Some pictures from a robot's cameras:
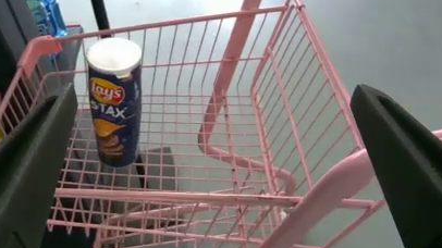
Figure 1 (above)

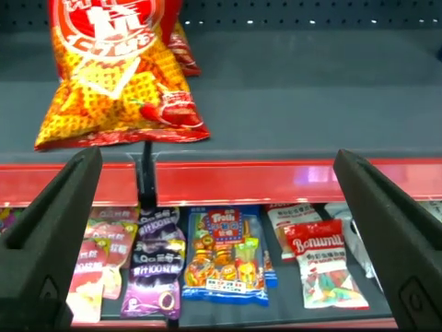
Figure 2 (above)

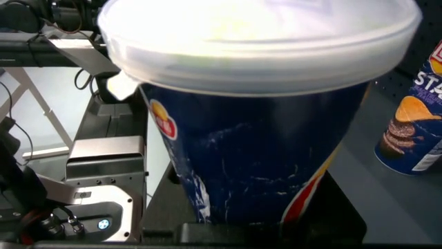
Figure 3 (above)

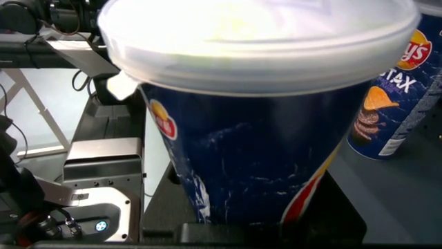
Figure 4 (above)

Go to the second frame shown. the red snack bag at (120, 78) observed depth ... 8.0 inches
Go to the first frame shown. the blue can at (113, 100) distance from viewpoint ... 15.2 inches
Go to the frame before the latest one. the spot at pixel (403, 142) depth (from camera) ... 10.6 inches
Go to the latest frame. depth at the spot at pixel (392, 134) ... 10.8 inches
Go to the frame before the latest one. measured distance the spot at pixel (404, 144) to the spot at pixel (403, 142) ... 0.1 inches
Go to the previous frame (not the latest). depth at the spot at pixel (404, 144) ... 10.6 inches
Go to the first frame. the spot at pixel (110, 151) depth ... 17.7 inches
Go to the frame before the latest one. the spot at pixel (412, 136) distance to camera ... 10.2 inches
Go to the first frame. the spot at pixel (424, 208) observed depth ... 3.5 inches
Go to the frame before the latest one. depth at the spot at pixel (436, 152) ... 10.1 inches
